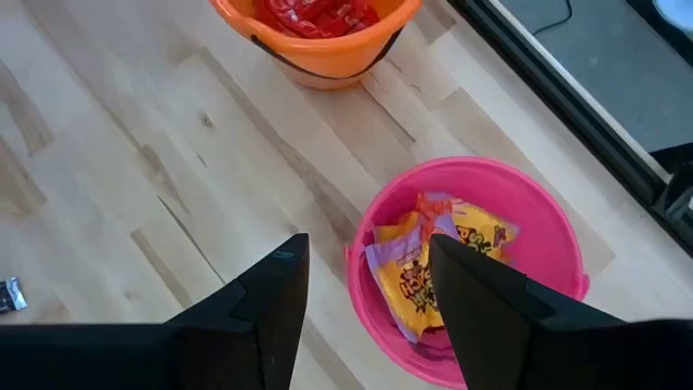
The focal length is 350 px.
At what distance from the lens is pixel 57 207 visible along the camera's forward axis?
0.35 meters

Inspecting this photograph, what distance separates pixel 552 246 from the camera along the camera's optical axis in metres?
0.24

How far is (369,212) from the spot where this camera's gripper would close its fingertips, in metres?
0.12

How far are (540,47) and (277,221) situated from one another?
0.32 m

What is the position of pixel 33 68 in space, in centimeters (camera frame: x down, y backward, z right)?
(-13.0, -36.8, -32.9)

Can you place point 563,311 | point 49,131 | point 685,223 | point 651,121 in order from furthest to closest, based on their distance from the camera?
point 651,121 > point 49,131 > point 685,223 > point 563,311

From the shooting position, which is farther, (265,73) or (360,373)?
(265,73)

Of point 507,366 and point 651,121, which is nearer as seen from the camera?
point 507,366

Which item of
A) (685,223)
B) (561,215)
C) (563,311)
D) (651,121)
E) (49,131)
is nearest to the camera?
(563,311)

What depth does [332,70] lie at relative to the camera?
253mm

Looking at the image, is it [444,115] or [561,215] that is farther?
[444,115]

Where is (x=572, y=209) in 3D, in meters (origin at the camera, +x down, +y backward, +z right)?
(0.017, -0.341, 0.221)

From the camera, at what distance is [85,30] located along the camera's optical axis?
37.3 cm

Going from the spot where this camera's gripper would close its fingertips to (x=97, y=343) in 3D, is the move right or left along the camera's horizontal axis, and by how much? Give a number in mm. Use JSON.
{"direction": "left", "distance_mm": 34}

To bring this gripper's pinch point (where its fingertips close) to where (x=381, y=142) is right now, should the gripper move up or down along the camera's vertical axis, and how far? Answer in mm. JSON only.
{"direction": "up", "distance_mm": 68}

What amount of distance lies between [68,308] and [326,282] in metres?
0.25

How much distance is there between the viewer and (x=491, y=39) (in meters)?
0.36

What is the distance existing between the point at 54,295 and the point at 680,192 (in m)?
0.59

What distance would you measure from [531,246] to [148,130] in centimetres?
36.6

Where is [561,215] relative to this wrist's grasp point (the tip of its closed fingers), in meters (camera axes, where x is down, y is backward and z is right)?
(-0.004, -0.117, 0.129)

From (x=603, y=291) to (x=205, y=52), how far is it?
46.1cm

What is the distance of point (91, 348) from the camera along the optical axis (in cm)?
3.3

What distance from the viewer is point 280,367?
7.3 centimetres

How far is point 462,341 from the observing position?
8.5cm

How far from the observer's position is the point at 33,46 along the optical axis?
14.62 inches

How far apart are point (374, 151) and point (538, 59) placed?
0.19 meters

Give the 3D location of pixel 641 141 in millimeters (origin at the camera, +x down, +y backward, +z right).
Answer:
(-175, -1192, 1014)
